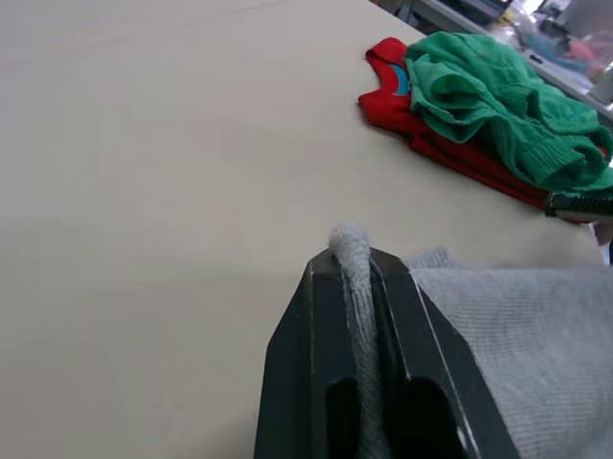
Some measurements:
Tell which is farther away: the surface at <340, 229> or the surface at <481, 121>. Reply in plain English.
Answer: Farther: the surface at <481, 121>
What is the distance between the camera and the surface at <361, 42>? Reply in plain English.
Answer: About 42.5 centimetres.
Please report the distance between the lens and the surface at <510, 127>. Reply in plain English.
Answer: That's 29.5 centimetres.
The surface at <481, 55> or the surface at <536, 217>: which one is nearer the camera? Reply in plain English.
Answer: Going with the surface at <536, 217>.
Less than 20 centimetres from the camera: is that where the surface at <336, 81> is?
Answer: nope
